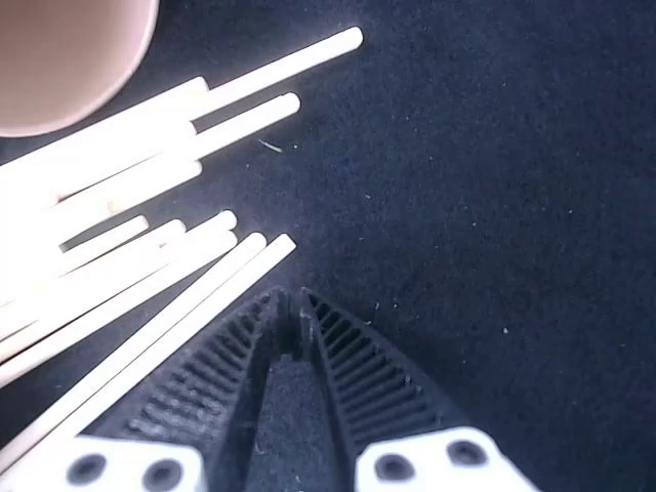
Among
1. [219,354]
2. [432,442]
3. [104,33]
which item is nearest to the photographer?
[432,442]

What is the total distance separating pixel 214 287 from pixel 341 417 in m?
0.066

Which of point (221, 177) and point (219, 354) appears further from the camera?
point (221, 177)

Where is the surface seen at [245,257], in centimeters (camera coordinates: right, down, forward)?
(-2.3, 0.5, 13.8)

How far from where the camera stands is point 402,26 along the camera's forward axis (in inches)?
5.42

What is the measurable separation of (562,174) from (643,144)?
2.3cm

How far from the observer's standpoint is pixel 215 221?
140 mm

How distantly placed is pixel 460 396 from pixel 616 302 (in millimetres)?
49

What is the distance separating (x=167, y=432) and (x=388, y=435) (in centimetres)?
3.8

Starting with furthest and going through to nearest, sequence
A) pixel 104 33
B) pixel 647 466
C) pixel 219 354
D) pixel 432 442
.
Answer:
pixel 104 33, pixel 647 466, pixel 219 354, pixel 432 442

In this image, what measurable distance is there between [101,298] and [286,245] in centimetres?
5.8

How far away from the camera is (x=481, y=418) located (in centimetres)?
12.8

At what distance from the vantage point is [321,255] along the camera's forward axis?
13.6 cm

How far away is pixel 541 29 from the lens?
133 millimetres

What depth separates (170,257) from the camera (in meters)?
0.140

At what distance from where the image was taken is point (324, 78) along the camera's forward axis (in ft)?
0.457

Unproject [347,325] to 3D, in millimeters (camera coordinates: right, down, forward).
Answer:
(6, 21, 115)

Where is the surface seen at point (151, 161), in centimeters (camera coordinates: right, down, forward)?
(-5.2, -2.4, 14.1)

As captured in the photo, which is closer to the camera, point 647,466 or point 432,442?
point 432,442

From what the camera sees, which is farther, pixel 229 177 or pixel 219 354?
pixel 229 177

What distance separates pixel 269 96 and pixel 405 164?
0.046m

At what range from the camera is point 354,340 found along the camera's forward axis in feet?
0.356

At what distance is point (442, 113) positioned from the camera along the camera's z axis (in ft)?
0.441
